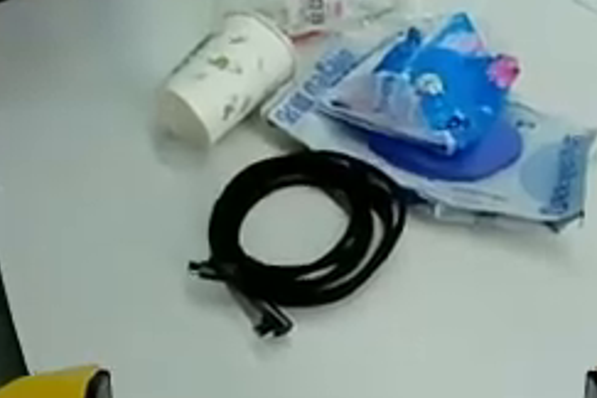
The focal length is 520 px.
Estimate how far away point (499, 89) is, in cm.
36.1
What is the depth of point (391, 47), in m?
0.410
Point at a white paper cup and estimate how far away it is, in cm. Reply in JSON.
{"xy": [241, 62], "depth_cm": 32.9}
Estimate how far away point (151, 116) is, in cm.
37.4
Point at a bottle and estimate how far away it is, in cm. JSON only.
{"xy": [305, 1], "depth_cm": 40.9}
